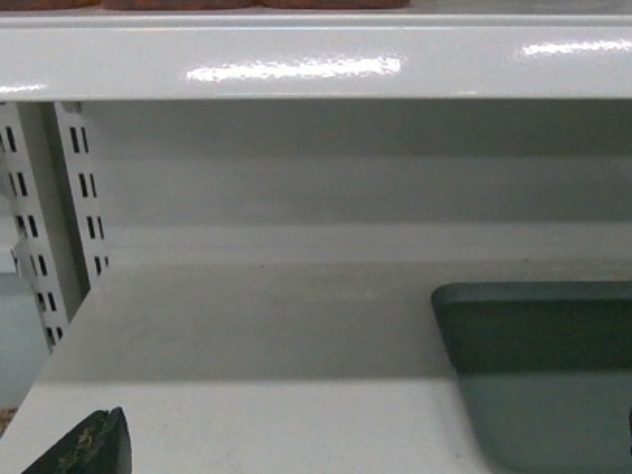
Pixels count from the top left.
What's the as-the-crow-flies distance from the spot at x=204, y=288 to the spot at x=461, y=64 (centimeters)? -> Straight line: 45.0 cm.
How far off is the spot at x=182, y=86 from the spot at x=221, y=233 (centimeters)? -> Roughly 43.0 cm.
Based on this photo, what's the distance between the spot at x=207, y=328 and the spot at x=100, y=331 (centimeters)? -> I'd say 9.9 cm.
